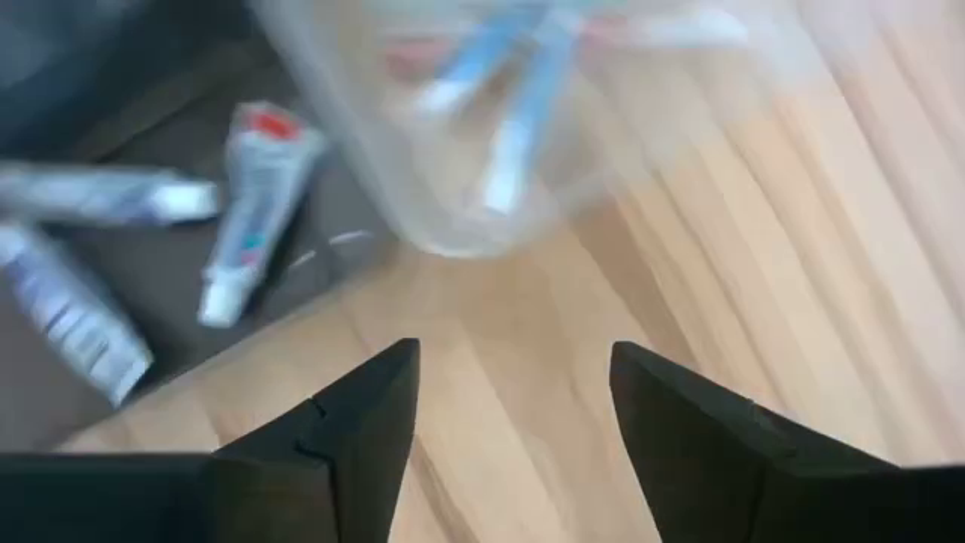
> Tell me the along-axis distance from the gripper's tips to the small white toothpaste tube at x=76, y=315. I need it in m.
0.115 meters
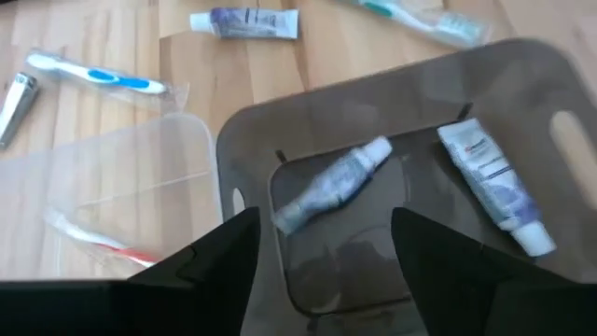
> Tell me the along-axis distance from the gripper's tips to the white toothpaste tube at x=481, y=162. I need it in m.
0.095 meters
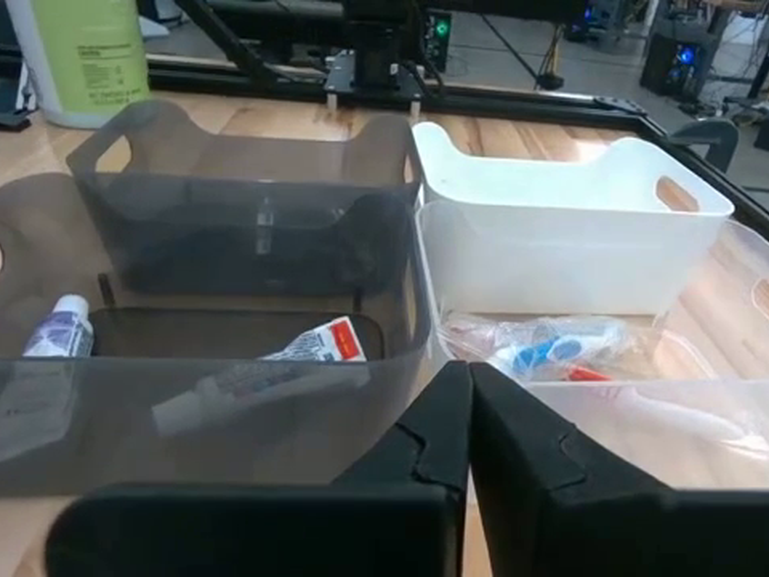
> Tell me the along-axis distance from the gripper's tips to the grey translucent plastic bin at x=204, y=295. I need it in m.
0.200 meters
